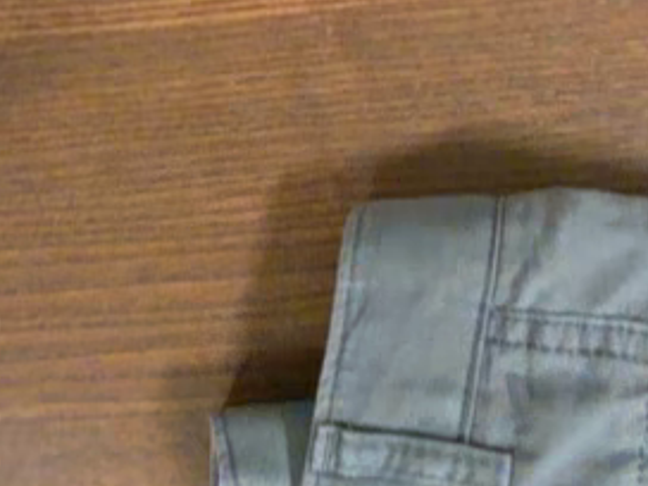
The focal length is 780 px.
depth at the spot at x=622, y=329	7.5 inches
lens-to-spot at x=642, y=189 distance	8.5 inches
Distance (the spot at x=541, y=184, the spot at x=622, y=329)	1.9 inches
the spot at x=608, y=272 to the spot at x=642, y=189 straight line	1.6 inches
